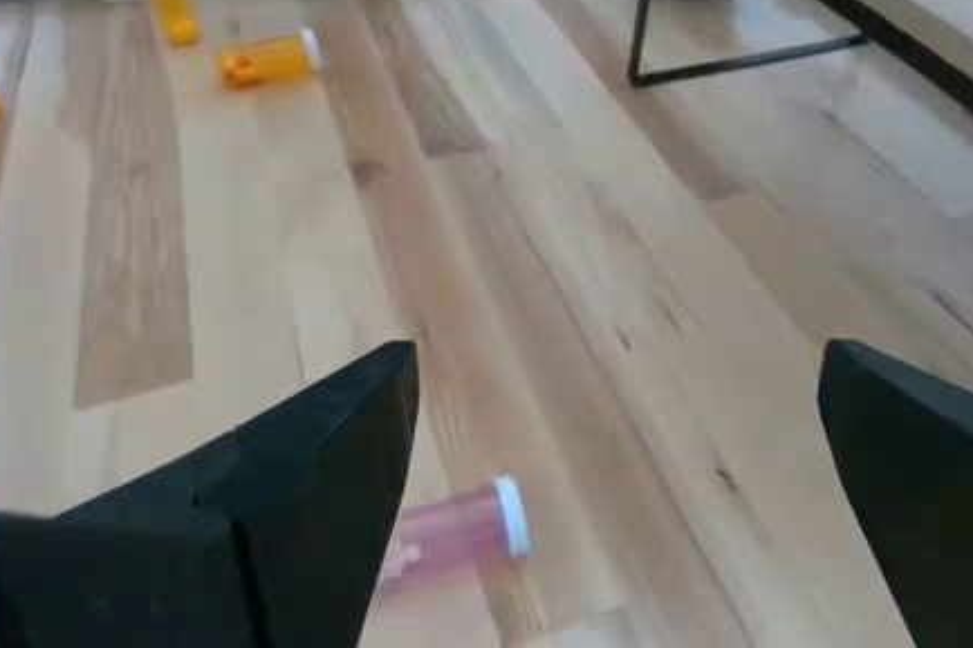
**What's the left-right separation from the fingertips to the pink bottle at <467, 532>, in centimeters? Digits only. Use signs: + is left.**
4.2

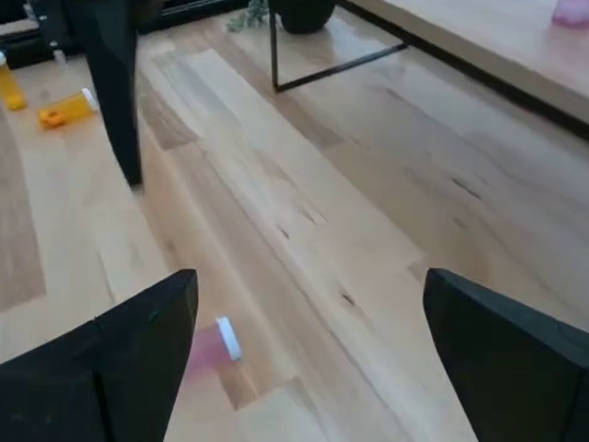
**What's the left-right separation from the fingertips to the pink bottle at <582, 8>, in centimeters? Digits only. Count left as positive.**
-16.5

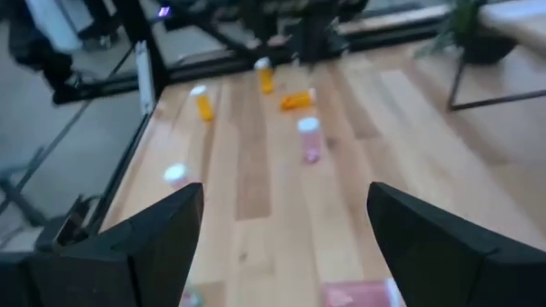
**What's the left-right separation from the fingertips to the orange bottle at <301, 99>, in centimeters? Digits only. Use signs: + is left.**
-6.3

